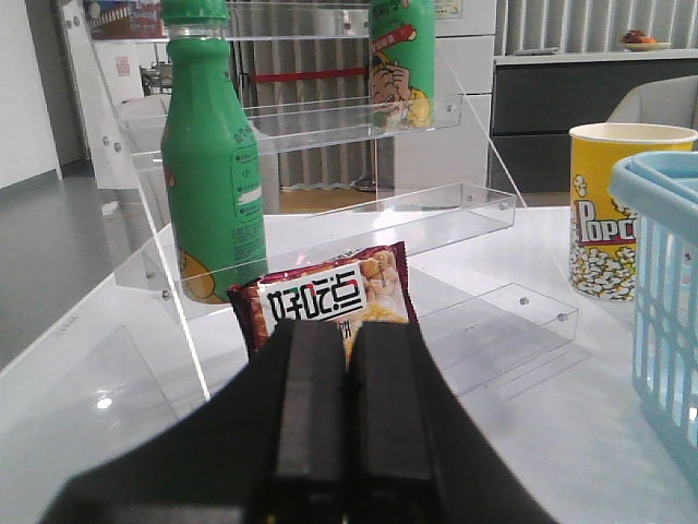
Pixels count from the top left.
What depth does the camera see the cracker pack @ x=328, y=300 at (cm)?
37.1
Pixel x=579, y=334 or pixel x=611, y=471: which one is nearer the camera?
pixel x=611, y=471
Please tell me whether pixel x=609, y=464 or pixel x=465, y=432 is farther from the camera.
pixel x=609, y=464
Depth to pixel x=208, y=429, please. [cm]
7.1
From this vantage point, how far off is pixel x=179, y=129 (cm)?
34.9
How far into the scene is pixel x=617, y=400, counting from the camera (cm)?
42.6
